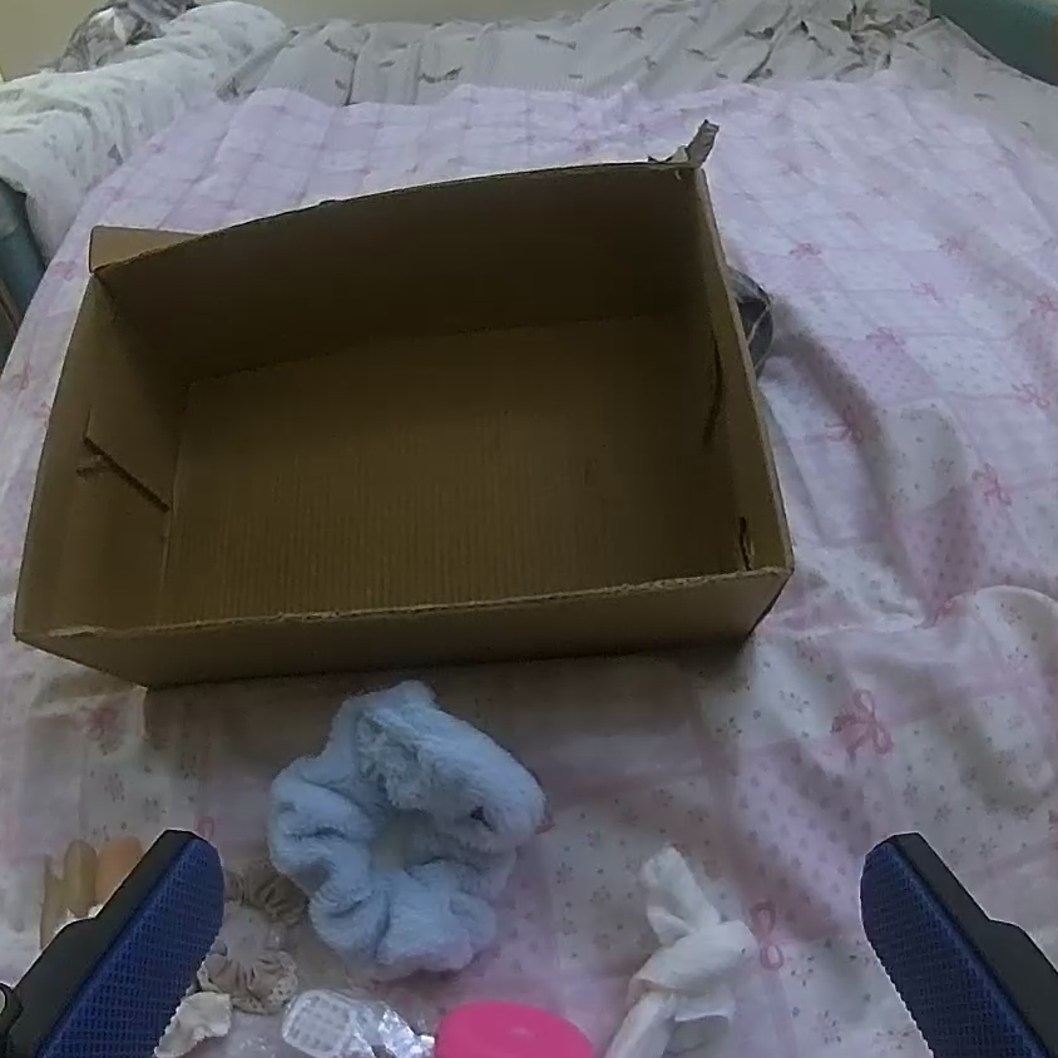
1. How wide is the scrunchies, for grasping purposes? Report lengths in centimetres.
Probably around 7.8 centimetres.
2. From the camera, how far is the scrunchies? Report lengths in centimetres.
23.7 centimetres from the camera.
